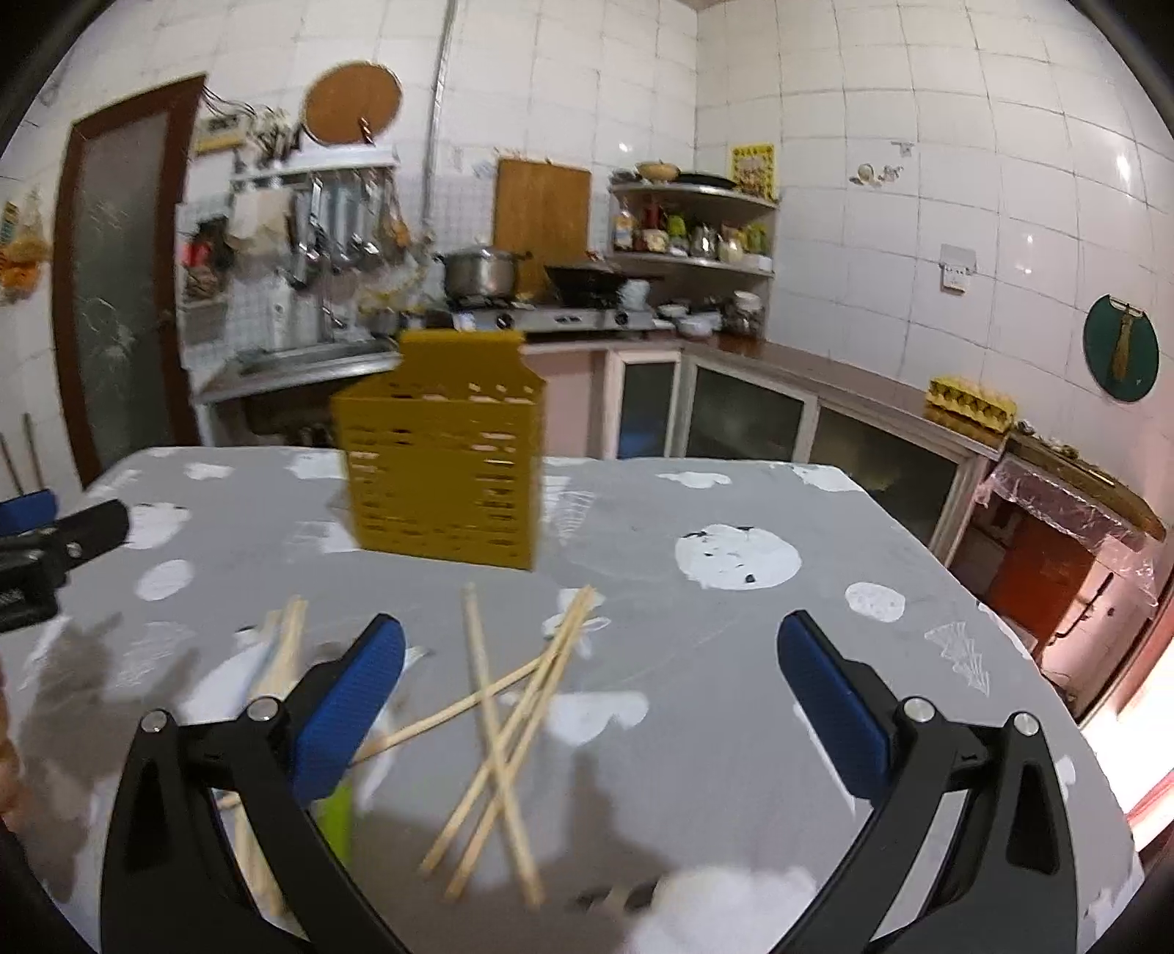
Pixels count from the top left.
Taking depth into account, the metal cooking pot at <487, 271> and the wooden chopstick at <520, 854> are 1.376 metres apart.
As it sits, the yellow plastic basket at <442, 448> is 0.150 metres tall.
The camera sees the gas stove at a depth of 1.283 metres.
